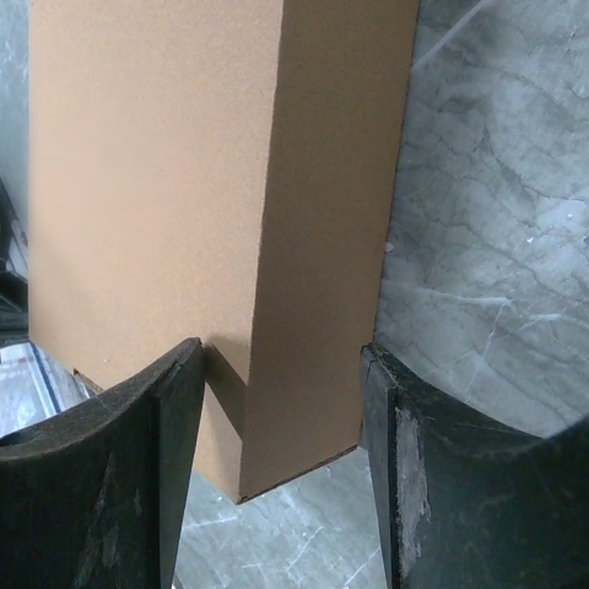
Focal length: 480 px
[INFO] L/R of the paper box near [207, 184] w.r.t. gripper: left
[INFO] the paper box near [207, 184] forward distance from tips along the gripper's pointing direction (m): 0.031
